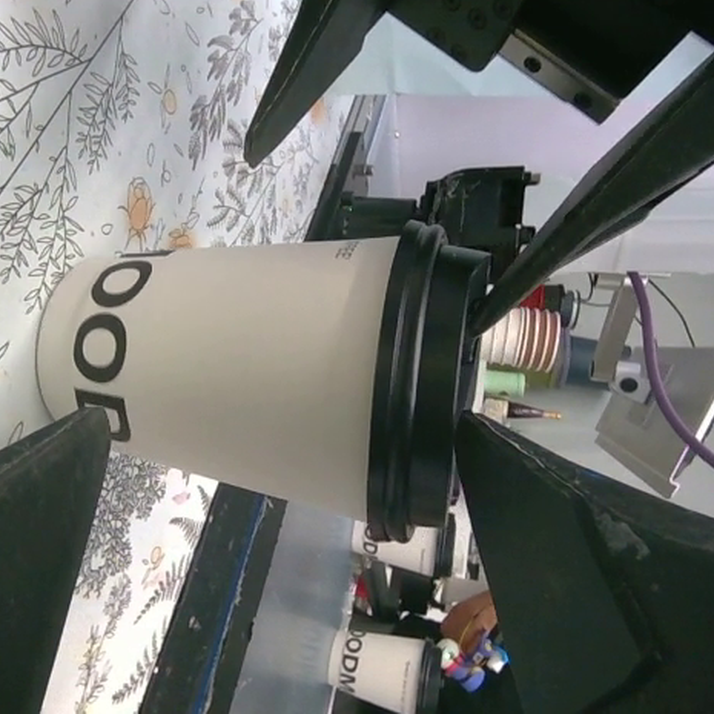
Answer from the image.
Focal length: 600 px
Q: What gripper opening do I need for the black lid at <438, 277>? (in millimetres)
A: 19 mm
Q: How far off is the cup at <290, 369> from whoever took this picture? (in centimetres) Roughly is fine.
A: 14 cm
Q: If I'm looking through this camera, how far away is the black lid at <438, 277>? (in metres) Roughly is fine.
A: 0.14 m
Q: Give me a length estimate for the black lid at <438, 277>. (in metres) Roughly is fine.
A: 0.08 m
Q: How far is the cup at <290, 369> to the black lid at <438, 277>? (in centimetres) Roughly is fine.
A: 4 cm
